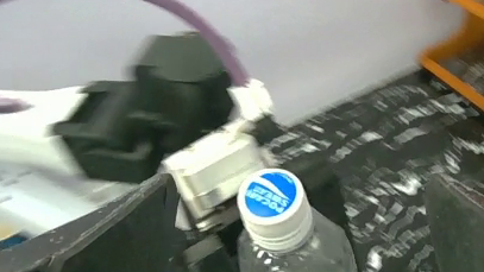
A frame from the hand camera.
The lateral offset of the cap @ x=275, y=208 from the gripper fingertips is 1cm left.
The Euclidean distance from the gripper fingertips to the bottle @ x=299, y=270 is 9cm.
